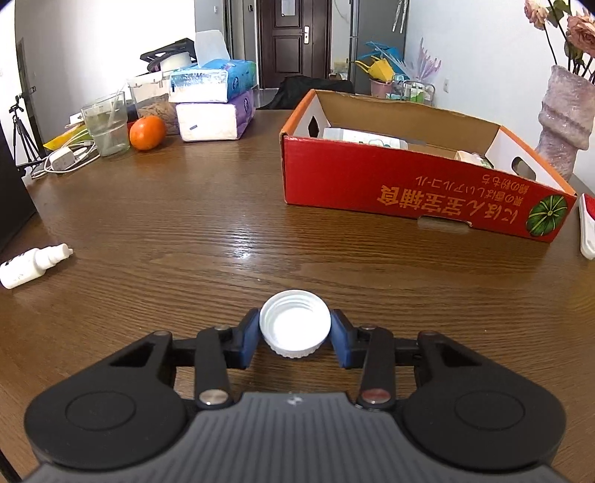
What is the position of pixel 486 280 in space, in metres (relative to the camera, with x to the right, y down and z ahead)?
(0.159, 0.027, 0.193)

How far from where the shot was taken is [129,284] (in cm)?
19.1

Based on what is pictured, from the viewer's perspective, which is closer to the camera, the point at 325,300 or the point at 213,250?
the point at 325,300

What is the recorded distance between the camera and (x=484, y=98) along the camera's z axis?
983 mm

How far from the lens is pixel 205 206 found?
0.873ft

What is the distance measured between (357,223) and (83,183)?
40.0 centimetres

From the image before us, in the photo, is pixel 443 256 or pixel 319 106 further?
pixel 319 106

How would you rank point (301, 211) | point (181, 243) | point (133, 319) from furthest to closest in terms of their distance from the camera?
point (301, 211)
point (181, 243)
point (133, 319)

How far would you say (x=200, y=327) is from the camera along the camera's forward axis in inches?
6.58

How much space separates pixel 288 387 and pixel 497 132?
0.483m

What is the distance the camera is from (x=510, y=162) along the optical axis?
31.3cm

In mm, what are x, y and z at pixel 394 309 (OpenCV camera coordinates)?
(66, 42, 177)

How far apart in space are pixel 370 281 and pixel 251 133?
0.329 m

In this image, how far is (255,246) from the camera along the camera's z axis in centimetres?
22.4

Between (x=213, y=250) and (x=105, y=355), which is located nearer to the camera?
(x=105, y=355)

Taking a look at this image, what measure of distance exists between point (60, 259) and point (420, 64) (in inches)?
98.16

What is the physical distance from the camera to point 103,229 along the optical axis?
0.242m

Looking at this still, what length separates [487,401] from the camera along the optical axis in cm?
4.8

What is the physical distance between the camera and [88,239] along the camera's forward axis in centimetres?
23.2

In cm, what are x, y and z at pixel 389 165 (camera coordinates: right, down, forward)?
(7.7, -6.8, 21.5)

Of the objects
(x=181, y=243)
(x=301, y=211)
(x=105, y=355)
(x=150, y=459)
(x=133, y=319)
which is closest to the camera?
(x=150, y=459)

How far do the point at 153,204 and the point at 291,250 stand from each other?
0.549 feet

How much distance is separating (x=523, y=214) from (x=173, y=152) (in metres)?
0.463
